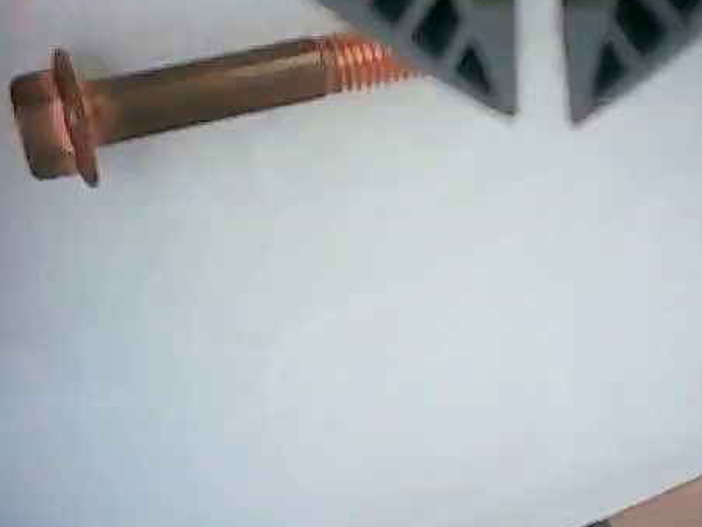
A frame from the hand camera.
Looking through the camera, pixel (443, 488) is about 21 cm away.
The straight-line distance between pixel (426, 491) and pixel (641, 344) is 8 cm.
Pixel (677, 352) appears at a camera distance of 21 cm.
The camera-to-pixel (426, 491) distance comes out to 21 cm.
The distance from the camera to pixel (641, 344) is 21 cm.
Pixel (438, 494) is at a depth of 21 cm.
